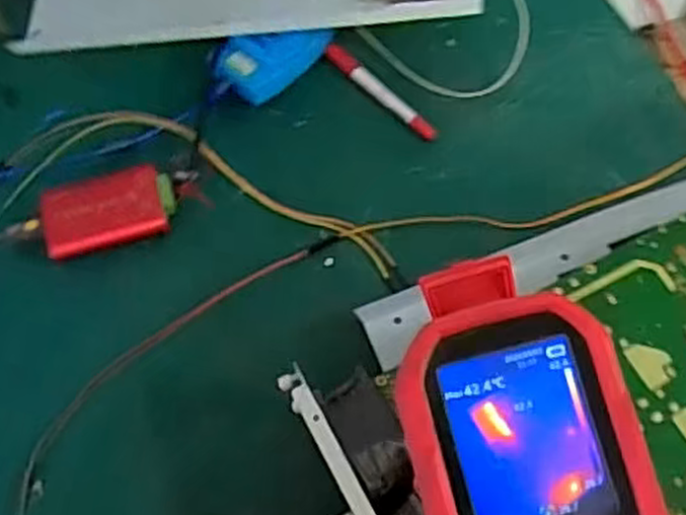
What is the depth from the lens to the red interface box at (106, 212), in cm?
66.6
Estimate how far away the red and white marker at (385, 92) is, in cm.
72.9
